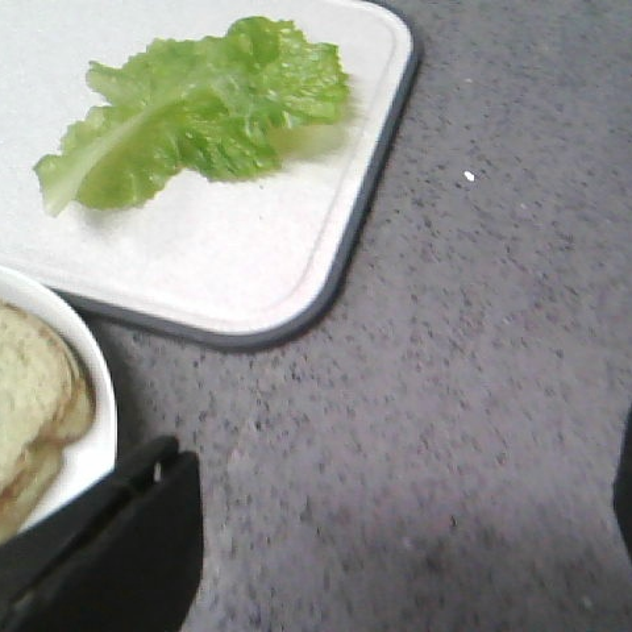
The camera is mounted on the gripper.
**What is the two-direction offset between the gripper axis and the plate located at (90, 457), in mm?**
Go 113 millimeters left and 64 millimeters down.

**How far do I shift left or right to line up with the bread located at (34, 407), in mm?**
Looks like 129 millimeters left.

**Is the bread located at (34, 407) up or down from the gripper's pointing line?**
It's down.

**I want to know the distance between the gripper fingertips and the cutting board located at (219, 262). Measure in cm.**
That's about 19.9 centimeters.

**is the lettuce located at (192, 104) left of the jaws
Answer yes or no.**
Yes.

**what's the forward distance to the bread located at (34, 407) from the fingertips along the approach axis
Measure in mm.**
103 millimeters more.

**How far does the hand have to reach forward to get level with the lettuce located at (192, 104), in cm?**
23.4 centimeters from the fingertips.

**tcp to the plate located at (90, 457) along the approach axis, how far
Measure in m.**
Something like 0.102 meters.

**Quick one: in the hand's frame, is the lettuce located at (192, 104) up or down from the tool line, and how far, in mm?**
Move the gripper 49 millimeters up.

